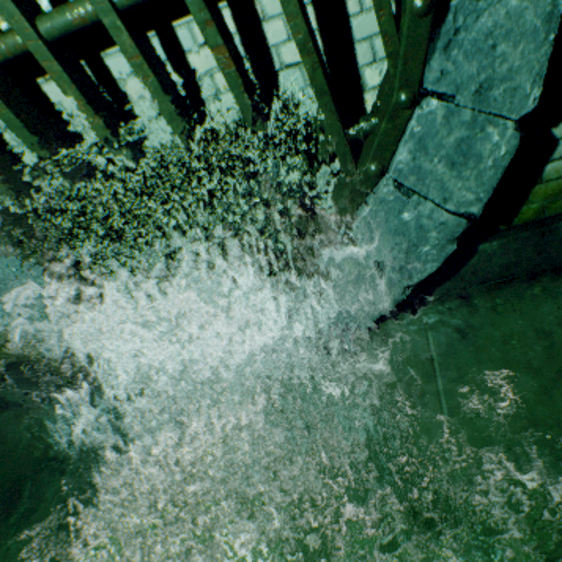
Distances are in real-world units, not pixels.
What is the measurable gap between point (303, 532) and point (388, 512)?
40cm

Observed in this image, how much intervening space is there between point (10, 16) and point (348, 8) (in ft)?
3.98

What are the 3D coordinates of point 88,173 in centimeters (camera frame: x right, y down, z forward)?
(-86, -46, 260)

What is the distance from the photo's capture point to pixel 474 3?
186 cm

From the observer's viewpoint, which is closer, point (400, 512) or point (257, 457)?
point (400, 512)

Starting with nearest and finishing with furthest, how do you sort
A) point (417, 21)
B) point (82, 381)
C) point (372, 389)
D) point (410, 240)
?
1. point (417, 21)
2. point (410, 240)
3. point (372, 389)
4. point (82, 381)

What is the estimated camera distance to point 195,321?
2.76m

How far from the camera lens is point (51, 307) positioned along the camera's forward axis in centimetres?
285

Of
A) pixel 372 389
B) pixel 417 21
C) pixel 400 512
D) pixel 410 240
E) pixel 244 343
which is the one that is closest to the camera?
pixel 417 21

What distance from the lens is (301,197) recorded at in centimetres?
250

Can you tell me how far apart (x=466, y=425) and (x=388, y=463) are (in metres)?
0.41

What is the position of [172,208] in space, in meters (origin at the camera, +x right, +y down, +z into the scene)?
(-0.49, -0.32, 2.59)

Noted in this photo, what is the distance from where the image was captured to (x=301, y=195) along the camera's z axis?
98.8 inches

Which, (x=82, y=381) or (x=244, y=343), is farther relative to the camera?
(x=82, y=381)

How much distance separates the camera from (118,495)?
9.16 feet

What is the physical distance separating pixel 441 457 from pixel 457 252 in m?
1.04

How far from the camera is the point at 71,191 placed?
251 cm

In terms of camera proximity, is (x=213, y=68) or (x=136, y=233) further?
(x=136, y=233)

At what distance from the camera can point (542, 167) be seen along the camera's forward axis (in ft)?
7.77

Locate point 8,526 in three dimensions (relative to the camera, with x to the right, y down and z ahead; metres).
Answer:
(-1.55, 1.43, 2.97)

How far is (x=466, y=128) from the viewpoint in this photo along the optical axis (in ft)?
6.75

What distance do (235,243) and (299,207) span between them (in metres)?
0.50

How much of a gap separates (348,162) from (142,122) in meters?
0.98
